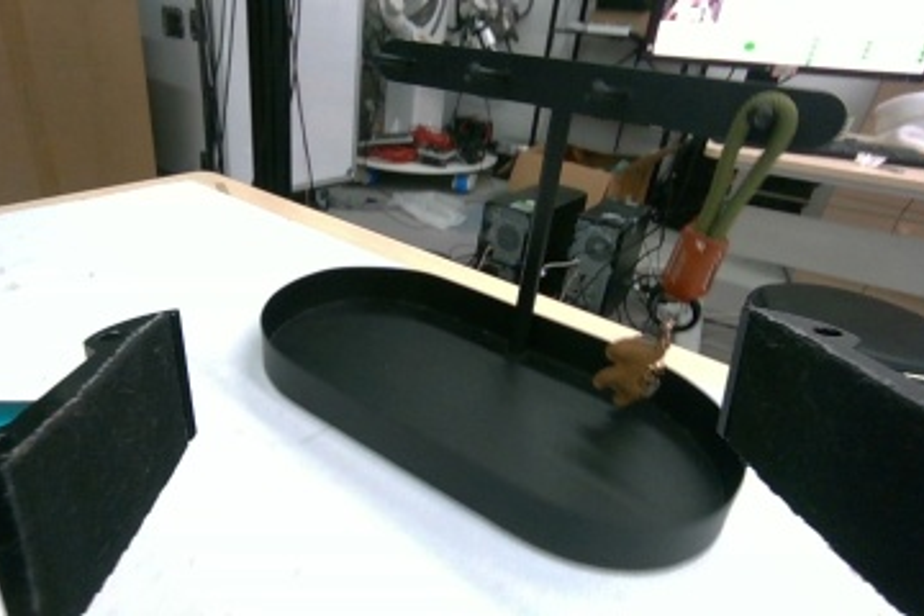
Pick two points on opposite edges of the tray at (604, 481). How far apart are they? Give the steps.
Physical span ≈ 28.7 cm
Edges: (267, 303), (725, 516)
Apparent span = √((725 − 267)² + (516 − 303)²) = 505 px
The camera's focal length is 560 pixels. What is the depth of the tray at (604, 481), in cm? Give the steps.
Distance = focal length × physical span / apparent span = 560 × 28.7 / 505 = 31.8 cm
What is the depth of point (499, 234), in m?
1.694
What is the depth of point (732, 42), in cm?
140.8
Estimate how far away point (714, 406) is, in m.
0.309
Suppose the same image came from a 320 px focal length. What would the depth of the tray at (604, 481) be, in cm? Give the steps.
Distance = focal length × physical span / apparent span = 320 × 28.7 / 505 = 18.2 cm
